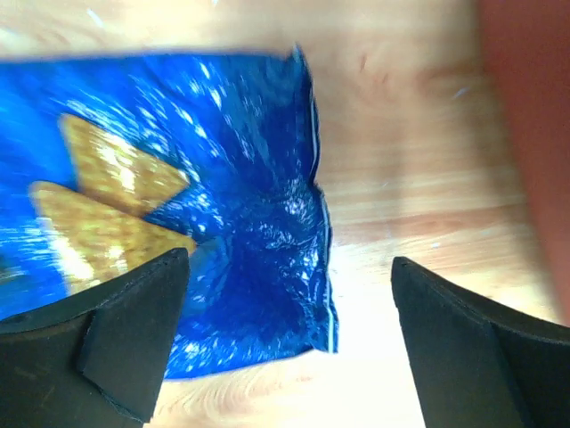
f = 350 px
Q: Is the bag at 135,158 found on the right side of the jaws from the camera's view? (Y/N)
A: N
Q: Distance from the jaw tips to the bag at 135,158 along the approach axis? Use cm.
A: 6.1
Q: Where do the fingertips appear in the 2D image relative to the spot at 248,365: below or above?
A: above
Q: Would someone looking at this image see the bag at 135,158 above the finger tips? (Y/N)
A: Y
